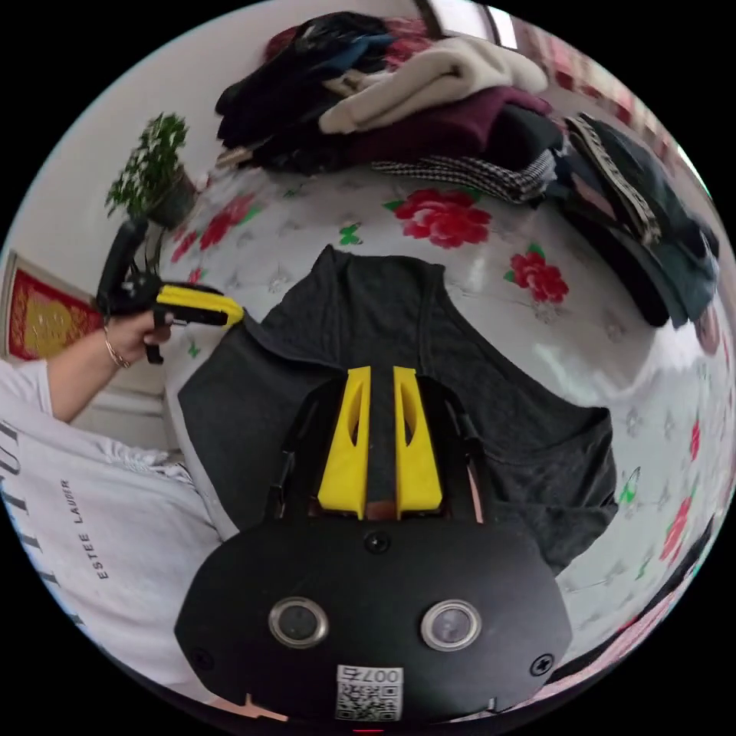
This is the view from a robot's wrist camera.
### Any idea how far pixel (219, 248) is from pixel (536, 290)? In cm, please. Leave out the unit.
58.1

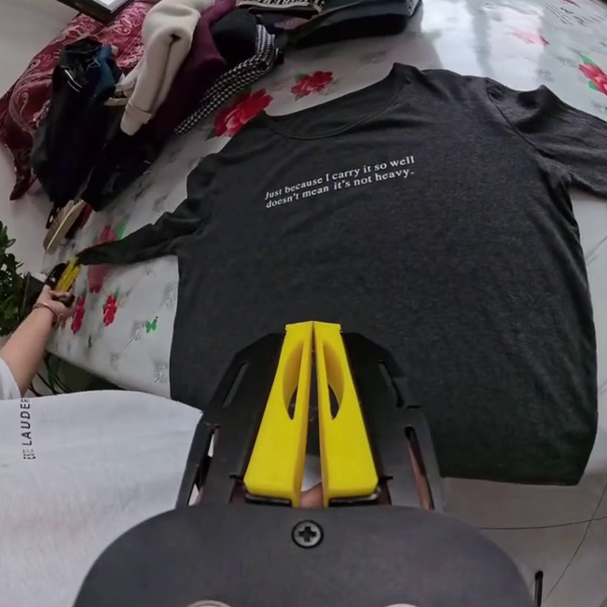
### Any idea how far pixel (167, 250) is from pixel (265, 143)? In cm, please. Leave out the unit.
24.8

